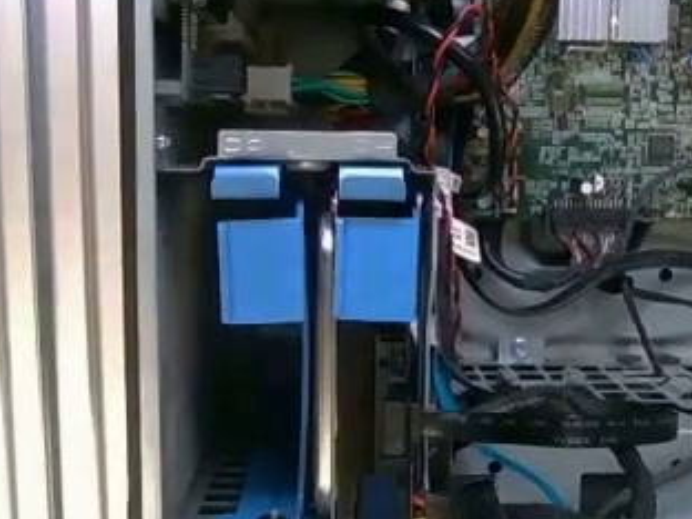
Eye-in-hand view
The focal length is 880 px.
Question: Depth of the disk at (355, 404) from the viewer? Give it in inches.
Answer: 9.2 in

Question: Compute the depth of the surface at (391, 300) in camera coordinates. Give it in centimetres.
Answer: 22.3 cm

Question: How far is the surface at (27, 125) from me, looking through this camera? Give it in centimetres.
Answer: 36.7 cm

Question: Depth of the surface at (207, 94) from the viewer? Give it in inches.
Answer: 9.1 in

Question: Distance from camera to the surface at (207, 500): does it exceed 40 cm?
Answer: no

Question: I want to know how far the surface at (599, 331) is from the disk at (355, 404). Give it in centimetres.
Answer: 17.9 cm

